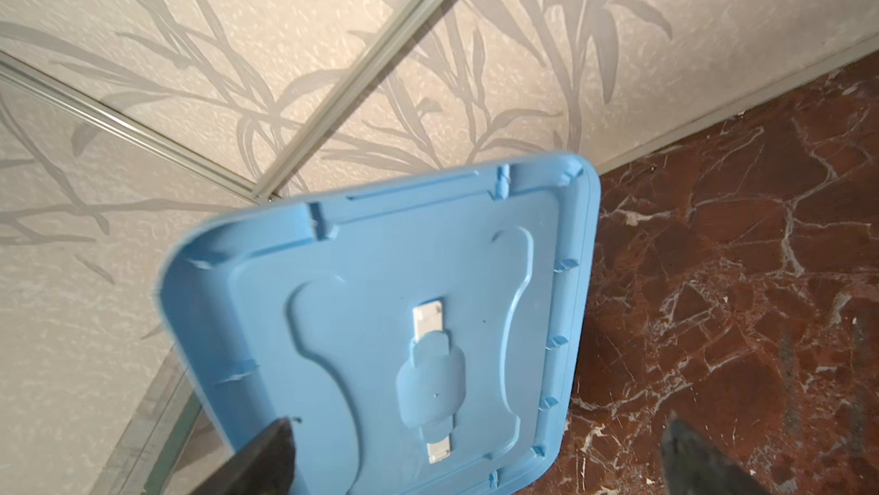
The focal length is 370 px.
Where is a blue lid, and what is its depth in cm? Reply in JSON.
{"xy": [379, 312], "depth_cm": 22.2}
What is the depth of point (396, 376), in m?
0.25
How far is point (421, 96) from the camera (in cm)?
61.3
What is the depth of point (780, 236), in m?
0.41
